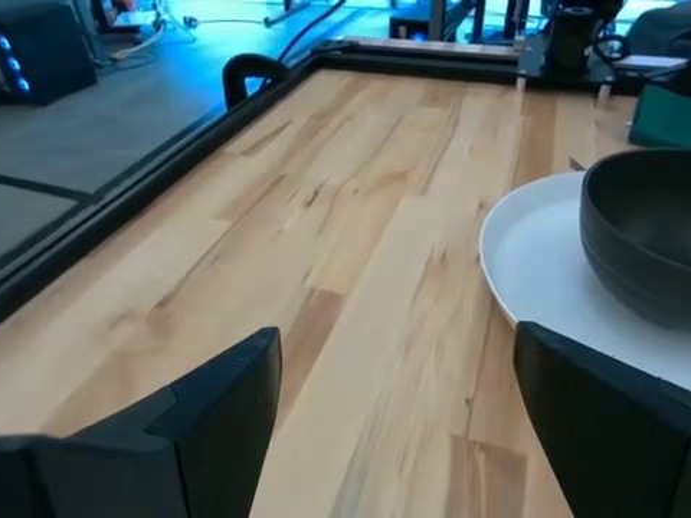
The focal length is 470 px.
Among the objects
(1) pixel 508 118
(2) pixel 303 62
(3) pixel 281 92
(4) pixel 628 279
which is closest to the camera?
(4) pixel 628 279

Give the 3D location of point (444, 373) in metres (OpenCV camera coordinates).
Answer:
(0.061, 0.071, 0.287)

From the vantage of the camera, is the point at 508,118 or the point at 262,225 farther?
the point at 508,118

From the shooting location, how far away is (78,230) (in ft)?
1.292

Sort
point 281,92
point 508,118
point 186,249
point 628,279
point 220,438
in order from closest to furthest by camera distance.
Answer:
point 220,438
point 628,279
point 186,249
point 508,118
point 281,92

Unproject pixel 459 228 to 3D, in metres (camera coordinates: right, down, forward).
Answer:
(0.099, -0.027, 0.403)

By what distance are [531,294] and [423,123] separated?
310mm

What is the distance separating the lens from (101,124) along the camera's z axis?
272.0 centimetres

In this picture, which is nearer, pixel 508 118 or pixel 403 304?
pixel 403 304

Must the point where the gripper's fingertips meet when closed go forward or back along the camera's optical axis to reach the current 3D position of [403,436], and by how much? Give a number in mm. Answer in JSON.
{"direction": "forward", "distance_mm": 147}

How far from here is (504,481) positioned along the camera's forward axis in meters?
0.235

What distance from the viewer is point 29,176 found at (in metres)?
2.271

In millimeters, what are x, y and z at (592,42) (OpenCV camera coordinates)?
(322, -283, 602)

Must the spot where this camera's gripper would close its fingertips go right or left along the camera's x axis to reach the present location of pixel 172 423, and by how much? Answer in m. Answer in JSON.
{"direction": "left", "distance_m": 0.035}

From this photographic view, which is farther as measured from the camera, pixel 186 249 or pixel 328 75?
pixel 328 75

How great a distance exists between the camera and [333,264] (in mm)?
372

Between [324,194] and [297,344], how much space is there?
186 mm

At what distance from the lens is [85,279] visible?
1.202 ft

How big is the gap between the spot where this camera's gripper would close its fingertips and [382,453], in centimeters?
16.3

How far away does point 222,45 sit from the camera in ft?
12.548

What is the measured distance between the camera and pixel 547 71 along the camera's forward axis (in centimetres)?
63.4

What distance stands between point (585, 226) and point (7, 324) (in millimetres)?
400

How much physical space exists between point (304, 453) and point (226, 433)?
19.2cm

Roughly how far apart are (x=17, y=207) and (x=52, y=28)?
150.1 centimetres

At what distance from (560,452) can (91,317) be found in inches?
13.17

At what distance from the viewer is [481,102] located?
613mm

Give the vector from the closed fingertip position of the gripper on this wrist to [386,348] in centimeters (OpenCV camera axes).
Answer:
(1.5, 3.8, 19.5)
